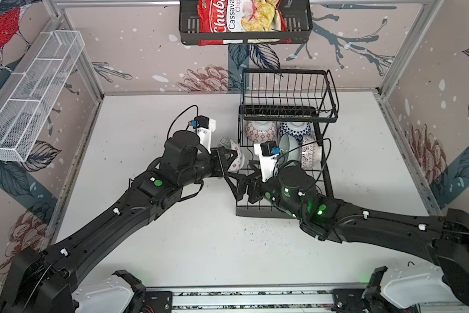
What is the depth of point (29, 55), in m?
0.832
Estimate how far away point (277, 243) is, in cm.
85.5
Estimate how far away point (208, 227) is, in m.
0.886
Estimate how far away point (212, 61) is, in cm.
117.2
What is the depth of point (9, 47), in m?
0.785
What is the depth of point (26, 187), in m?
0.847
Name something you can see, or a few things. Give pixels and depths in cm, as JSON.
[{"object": "aluminium base rail", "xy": [235, 308], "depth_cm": 75.9}, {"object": "red cassava chips bag", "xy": [222, 8], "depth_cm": 88.3}]
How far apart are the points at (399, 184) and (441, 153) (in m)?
0.160
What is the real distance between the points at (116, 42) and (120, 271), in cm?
76.5
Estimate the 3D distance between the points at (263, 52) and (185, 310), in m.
0.867
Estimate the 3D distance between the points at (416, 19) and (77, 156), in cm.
128.3
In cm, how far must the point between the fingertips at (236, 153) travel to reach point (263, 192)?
12.9
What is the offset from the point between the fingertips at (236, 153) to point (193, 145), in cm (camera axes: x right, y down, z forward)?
-9.1, -3.6, -18.1
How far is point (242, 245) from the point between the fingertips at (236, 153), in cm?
28.6
